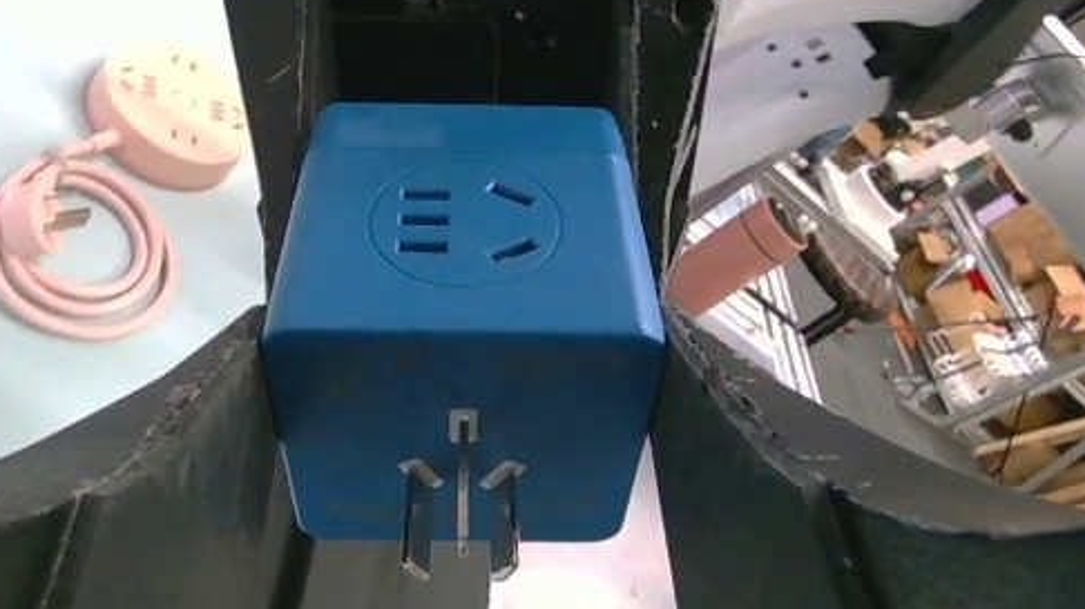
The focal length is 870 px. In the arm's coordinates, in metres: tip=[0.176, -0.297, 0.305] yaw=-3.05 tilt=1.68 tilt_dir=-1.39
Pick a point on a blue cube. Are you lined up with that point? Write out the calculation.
Blue cube: at (465, 273)
Spot straight below the gripper: (465, 329)
Error right in the picture ≈ -0.013 m
Error up in the picture ≈ -0.007 m, ignoring height (the point only appears above the landing spot because of the viewpoint)
Picture right, in the arm's axes = (cos(yaw), sin(yaw)) = (cos(-3.05), sin(-3.05)) = (-0.996, -0.091)
Picture up, in the arm's axes = (-sin(yaw), cos(yaw)) = (0.091, -0.996)
Move = error right * picture right + error up * picture up = -0.013 * (-0.996, -0.091) + (-0.007) * (0.091, -0.996) = (0.012, 0.008) m
Target = tip + move = (0.176, -0.297) + (0.012, 0.008) = (0.188, -0.289) m
Length of the move = sqrt(0.012^2 + 0.008^2) = 0.014 m
Lined up (within 0.02 m)? 0.014 < 0.02, so yes
